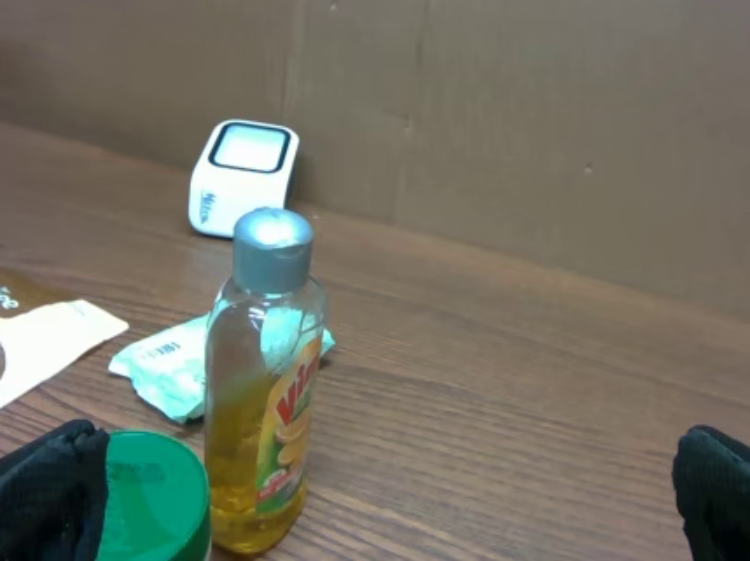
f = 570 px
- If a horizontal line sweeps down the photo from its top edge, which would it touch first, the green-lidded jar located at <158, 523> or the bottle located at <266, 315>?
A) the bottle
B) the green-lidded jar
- A) the bottle
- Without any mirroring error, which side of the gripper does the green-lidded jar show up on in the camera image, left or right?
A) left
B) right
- A) left
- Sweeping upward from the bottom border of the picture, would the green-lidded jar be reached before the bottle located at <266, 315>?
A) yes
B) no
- A) yes
